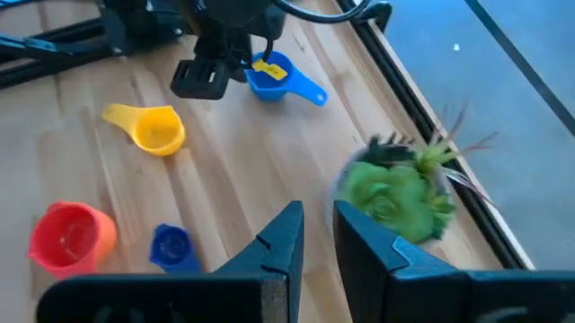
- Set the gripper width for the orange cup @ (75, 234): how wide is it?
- Roughly 3.5 inches.
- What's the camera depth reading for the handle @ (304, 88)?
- Roughly 18.3 inches.
